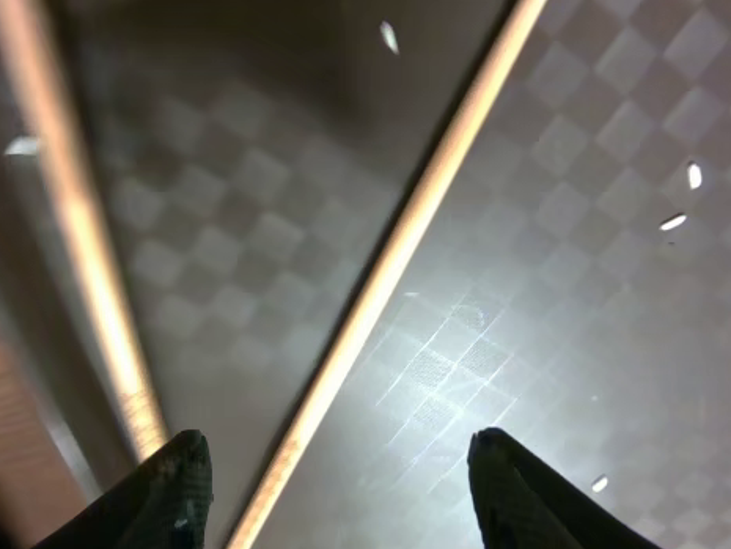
sensor-to-spot at x=24, y=217 distance (millimetres): 136
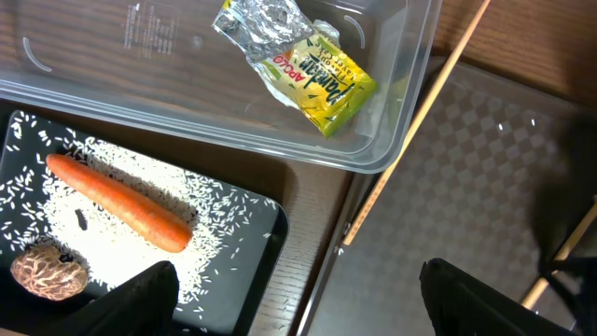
sensor-to-spot at x=546, y=271 distance (millimetres): 308
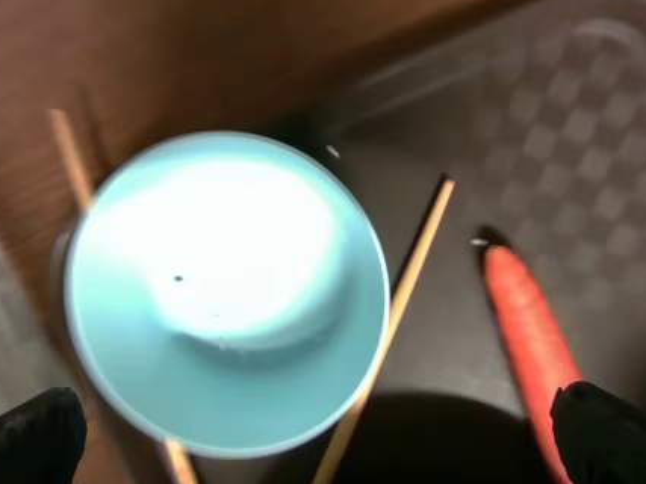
sensor-to-spot at x=50, y=43 distance (millimetres): 226
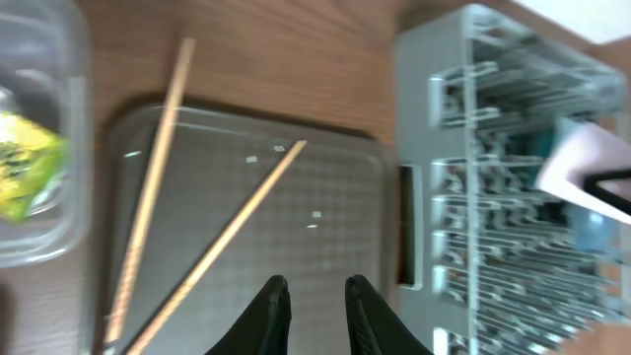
sensor-to-spot at x=482, y=203 distance (millimetres): 488
